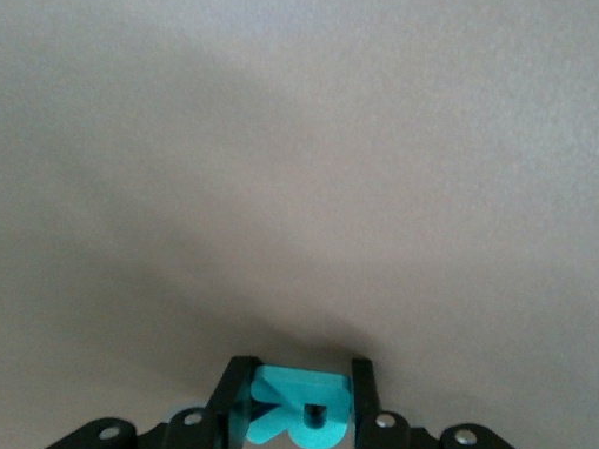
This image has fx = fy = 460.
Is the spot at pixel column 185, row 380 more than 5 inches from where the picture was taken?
Yes
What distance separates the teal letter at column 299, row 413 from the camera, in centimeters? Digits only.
14.3
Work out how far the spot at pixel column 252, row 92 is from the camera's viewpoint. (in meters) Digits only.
0.138
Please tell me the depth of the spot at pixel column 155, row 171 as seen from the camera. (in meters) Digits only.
0.146
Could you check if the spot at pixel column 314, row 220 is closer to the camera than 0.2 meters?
Yes
